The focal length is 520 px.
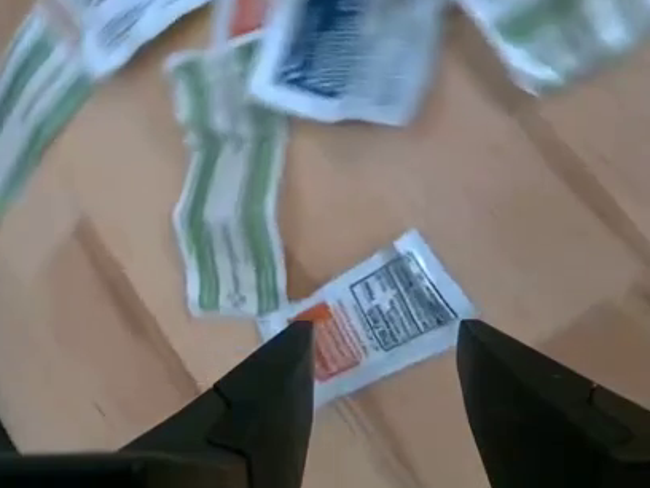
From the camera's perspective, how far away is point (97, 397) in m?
0.188

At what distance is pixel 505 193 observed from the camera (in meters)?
0.126

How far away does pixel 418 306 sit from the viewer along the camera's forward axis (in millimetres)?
137

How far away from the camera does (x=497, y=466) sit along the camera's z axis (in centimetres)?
8.4

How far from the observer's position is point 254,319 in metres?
0.158

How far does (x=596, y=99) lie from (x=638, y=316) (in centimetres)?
5.1

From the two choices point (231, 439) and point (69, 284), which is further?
point (69, 284)

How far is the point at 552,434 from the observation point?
6.6 cm

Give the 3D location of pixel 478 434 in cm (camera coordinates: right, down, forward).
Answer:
(2.8, 3.4, 9.2)

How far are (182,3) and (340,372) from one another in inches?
4.68

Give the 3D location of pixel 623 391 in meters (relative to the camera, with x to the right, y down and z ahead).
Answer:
(0.071, 0.035, 0.119)

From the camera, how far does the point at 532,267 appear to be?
0.410ft

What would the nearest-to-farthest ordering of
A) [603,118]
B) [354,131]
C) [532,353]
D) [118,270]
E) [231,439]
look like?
1. [231,439]
2. [532,353]
3. [603,118]
4. [354,131]
5. [118,270]

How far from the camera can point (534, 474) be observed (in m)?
0.072

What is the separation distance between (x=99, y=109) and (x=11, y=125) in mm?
43

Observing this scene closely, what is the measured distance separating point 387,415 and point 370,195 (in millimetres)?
61
